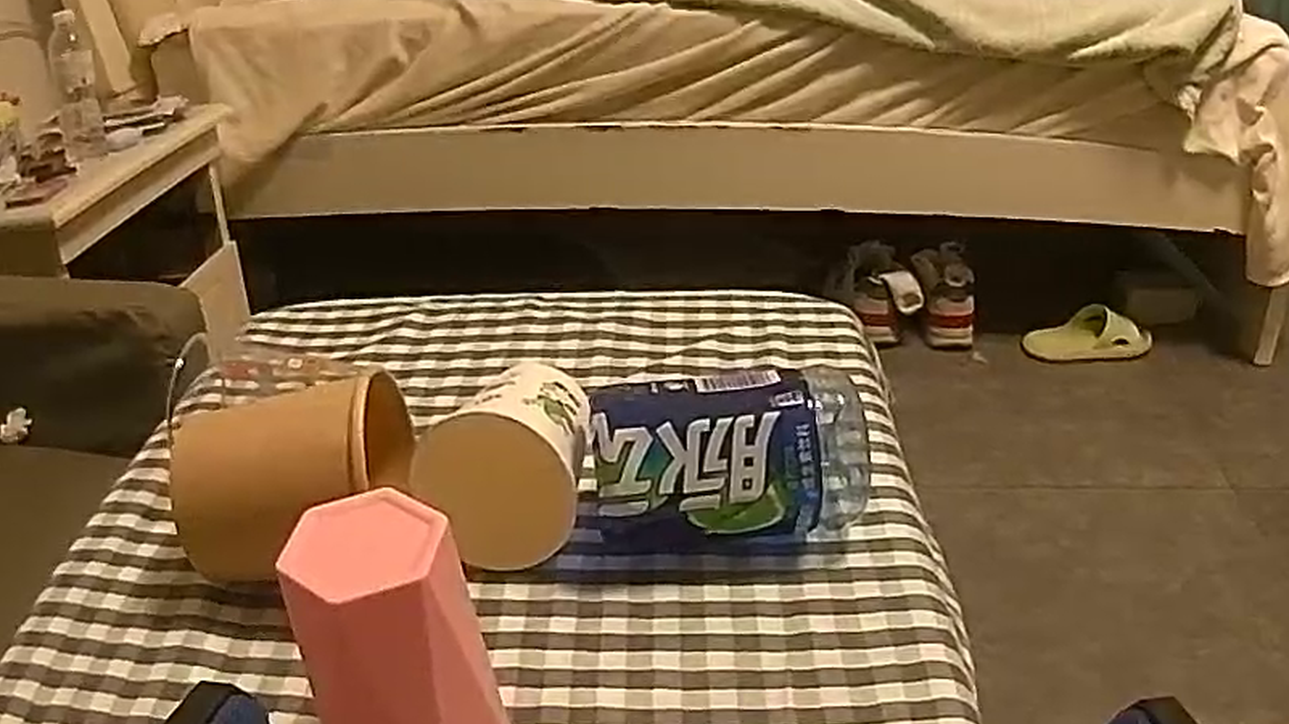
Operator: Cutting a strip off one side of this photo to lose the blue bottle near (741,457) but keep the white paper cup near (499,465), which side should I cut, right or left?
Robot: Right
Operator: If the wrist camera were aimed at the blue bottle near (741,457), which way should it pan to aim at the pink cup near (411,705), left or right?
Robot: Left
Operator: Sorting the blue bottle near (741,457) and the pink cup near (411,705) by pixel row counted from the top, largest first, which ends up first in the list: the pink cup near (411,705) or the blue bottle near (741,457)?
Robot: The pink cup
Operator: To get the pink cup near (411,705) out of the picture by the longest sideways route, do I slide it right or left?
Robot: Right
